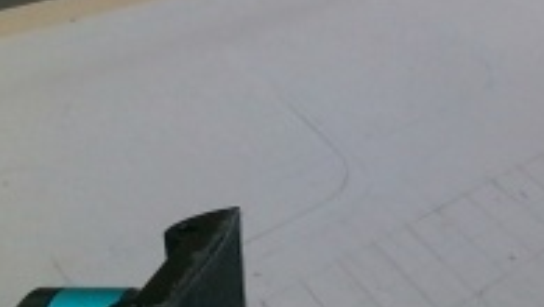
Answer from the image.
Prompt: Depth to the spot at (188, 60), please.
A) 171.8 centimetres B) 359.9 centimetres C) 82.1 centimetres D) 39.2 centimetres
Response: D

Prompt: Depth to the spot at (433, 104), please.
A) 66.0 centimetres B) 19.2 centimetres C) 35.6 centimetres
Response: C

Prompt: Depth to the spot at (241, 171), please.
A) 31.2 centimetres B) 48.3 centimetres
Response: A

Prompt: Depth to the spot at (495, 99), please.
A) 71.4 centimetres B) 36.0 centimetres C) 141.7 centimetres
Response: B

Prompt: Depth to the spot at (470, 269), please.
A) 26.0 centimetres B) 16.8 centimetres
Response: A

